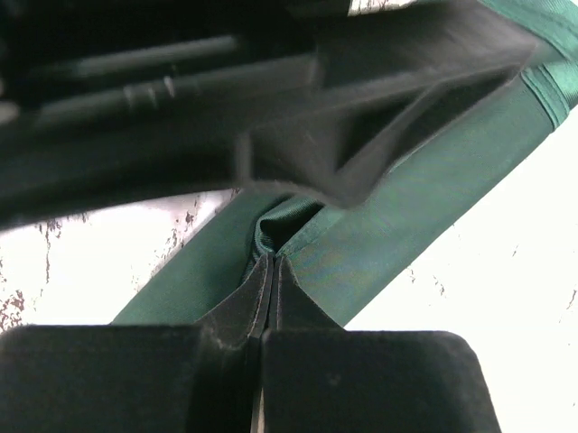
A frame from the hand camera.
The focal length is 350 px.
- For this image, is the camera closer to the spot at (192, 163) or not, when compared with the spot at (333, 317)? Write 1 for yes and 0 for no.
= 1
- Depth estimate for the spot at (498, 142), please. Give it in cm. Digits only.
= 16.8
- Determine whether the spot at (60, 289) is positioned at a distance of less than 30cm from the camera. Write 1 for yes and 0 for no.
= 1
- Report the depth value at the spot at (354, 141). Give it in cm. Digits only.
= 9.5
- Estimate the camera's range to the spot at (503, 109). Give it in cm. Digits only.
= 16.2
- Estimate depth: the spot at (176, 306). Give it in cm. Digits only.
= 16.8
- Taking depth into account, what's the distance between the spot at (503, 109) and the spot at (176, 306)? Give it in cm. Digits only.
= 17.9
